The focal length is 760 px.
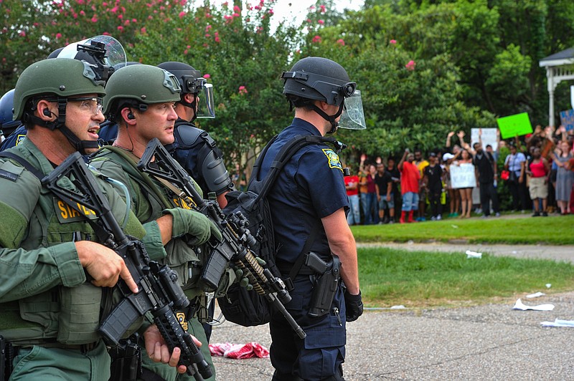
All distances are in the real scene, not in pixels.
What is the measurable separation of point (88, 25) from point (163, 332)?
15731mm

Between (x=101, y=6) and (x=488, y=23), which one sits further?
(x=488, y=23)

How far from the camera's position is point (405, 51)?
2361cm

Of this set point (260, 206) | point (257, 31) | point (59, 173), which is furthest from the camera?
point (257, 31)

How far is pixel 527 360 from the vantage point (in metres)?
6.19

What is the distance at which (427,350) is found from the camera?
21.6 ft

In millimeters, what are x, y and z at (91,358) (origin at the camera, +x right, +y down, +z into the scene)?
(-725, 624, 2824)

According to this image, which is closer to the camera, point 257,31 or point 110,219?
point 110,219

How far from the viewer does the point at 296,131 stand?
4.23m

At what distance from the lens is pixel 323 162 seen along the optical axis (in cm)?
405

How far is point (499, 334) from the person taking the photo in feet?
23.2

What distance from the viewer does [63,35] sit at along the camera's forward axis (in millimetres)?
17609

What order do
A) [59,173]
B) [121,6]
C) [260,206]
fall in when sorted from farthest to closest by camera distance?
[121,6] → [260,206] → [59,173]

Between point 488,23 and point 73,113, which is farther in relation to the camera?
point 488,23

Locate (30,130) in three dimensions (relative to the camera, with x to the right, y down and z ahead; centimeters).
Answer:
(-98, -23, 291)

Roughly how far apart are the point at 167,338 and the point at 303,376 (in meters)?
1.14

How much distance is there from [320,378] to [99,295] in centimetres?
154

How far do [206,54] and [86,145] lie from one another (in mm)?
8415

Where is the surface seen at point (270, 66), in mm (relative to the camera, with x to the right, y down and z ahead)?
(-238, -1745, 10734)

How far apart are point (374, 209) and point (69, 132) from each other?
60.9 feet

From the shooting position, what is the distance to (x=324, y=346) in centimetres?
398

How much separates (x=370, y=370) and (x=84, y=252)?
12.6ft

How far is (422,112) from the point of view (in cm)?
2327
